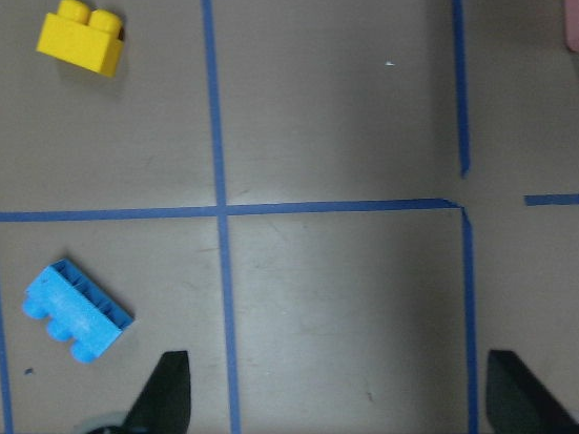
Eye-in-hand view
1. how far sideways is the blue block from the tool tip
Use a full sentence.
The side offset from the fingertips to the blue block works out to 24 centimeters left.
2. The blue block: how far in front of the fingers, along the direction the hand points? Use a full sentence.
Measured along the approach axis, the fingertips are short of the blue block by 30 centimeters.
